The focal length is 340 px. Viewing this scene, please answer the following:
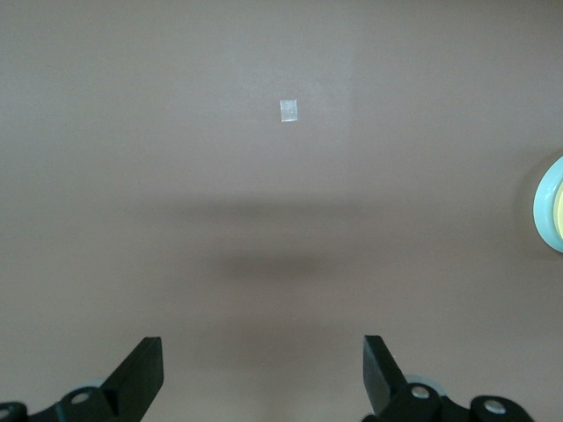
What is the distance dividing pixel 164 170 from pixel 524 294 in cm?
61.9

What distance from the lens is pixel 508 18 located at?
1.555 feet

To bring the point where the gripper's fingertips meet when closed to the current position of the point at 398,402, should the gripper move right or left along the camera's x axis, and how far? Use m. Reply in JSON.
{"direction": "right", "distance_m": 0.045}

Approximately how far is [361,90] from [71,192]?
0.46 metres

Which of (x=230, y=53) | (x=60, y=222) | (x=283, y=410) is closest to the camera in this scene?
(x=230, y=53)

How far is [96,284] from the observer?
1.798ft

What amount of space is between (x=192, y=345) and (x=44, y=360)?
0.833 ft

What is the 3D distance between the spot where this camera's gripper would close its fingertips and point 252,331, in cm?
42.9

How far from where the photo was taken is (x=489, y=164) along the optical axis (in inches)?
20.40

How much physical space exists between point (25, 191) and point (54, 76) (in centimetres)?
17.7

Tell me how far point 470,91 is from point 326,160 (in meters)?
0.23

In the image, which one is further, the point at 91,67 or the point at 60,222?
the point at 60,222

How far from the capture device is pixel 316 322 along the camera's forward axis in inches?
22.39

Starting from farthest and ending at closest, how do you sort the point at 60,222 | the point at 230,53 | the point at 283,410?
the point at 283,410 → the point at 60,222 → the point at 230,53

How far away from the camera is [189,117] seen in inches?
19.49

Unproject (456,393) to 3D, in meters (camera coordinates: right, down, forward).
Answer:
(0.306, 0.318, 0.601)

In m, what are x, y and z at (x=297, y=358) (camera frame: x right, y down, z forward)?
(0.023, 0.246, 0.582)

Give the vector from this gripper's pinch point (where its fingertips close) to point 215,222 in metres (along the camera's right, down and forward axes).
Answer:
(-0.097, -0.050, 0.365)

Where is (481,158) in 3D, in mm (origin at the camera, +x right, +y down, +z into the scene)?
(301, -86, 516)

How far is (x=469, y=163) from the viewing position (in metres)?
0.52

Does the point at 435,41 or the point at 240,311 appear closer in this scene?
the point at 435,41

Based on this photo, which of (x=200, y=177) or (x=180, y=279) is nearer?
(x=200, y=177)

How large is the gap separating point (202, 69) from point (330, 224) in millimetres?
294

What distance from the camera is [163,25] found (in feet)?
1.53

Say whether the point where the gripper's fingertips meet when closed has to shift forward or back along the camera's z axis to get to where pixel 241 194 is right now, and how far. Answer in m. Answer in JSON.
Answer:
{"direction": "forward", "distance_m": 0.357}

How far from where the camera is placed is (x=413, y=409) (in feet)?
0.32

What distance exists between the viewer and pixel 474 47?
482 millimetres
